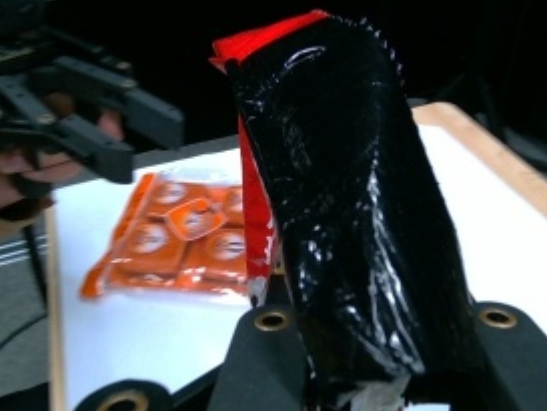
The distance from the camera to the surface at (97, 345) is 38.8 centimeters.
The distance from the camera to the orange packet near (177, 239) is 44.4 centimeters.
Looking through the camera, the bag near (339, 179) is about 7.3 centimeters away.
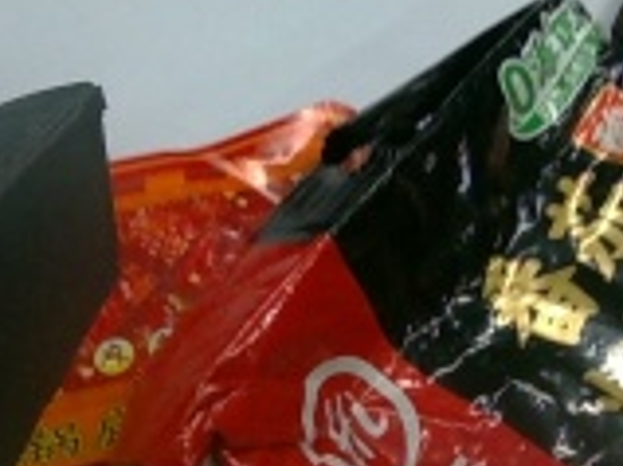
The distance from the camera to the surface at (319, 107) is 22.3 centimeters.
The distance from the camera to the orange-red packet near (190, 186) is 21.9 centimeters.
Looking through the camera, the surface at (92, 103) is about 9.5 centimeters away.
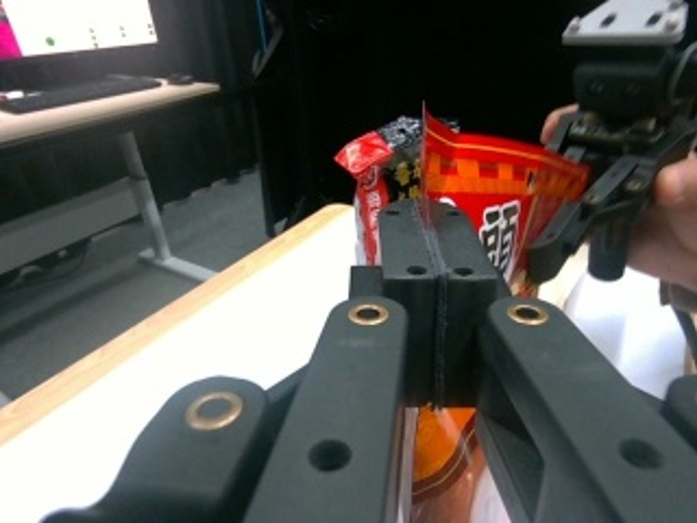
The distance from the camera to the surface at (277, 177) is 173.4 centimeters.
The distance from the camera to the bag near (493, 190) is 16.3 centimeters.
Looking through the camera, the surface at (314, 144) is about 170.5 centimeters away.
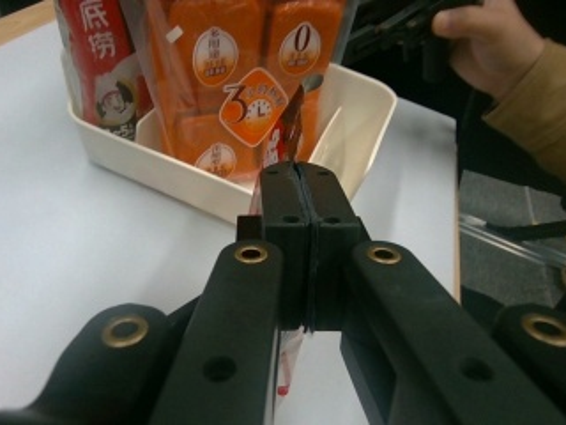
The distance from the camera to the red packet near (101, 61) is 26.0 centimeters.
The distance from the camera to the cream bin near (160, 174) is 28.4 centimeters.
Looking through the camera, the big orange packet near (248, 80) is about 27.0 centimeters away.
